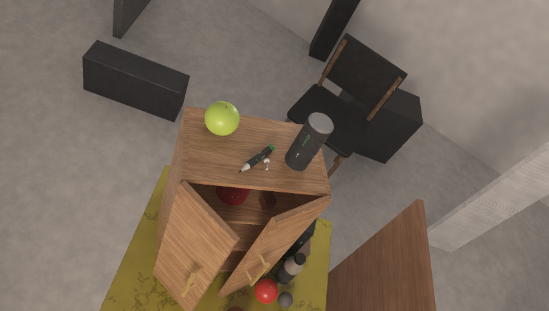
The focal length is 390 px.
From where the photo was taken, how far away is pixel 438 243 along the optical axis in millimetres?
2587

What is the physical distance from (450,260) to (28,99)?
2.810 meters

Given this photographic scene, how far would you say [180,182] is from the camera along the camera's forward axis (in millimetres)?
722

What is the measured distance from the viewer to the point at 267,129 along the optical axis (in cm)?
86.5

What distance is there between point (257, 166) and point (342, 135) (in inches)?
61.09

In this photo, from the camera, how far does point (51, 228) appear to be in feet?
6.098

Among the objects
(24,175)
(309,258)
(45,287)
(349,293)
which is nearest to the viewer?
(309,258)

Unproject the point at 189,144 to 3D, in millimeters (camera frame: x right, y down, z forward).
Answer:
(-167, -21, 766)

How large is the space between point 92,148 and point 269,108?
124.9 centimetres

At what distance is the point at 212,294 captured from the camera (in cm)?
105.8

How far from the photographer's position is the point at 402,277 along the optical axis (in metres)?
1.128

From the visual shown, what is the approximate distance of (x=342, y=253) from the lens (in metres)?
2.346

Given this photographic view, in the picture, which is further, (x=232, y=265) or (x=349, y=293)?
(x=349, y=293)

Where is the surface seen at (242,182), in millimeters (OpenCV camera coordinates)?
(-62, 52, 756)

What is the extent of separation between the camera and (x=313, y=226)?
3.473 feet

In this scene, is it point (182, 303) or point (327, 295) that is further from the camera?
point (327, 295)

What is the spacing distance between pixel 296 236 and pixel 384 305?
1.468 ft

